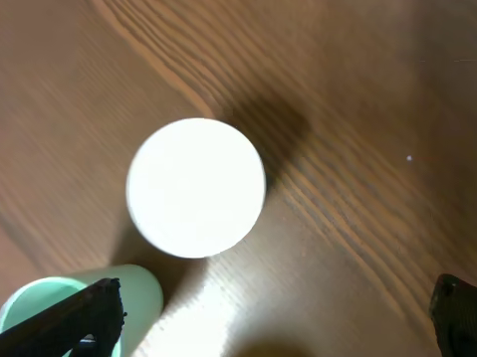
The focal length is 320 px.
Operator: How wide should I open the fingers to get around the white cup, in inches? Tell me briefly.
Robot: The white cup is approximately 3.1 in in width.
Operator: Compute the depth of the white cup in camera coordinates. I need it in inches. Tell me briefly.
Robot: Seen from the camera, the white cup lies at a depth of 7.3 in.
